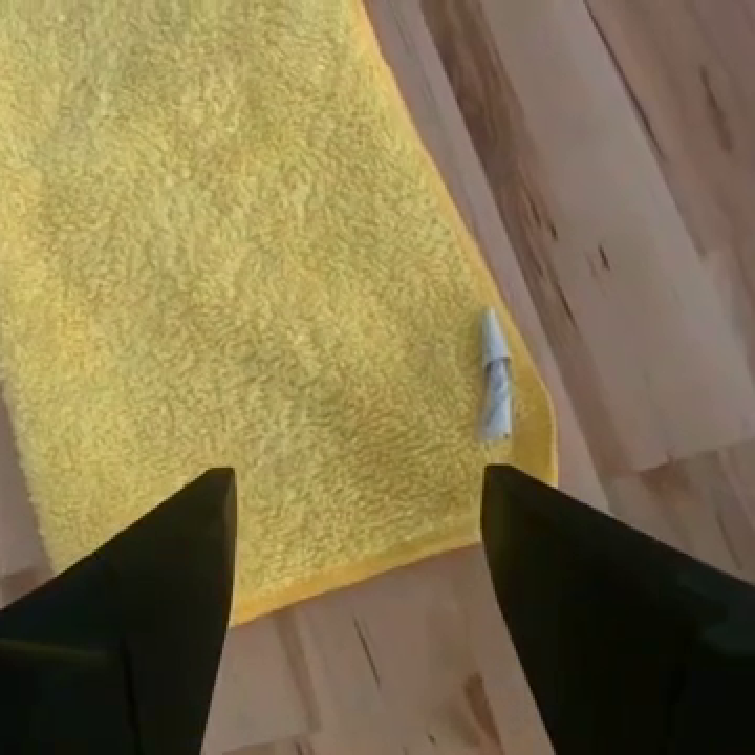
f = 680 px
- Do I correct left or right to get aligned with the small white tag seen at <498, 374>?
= right
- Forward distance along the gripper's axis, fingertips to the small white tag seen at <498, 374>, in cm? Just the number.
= 7.1
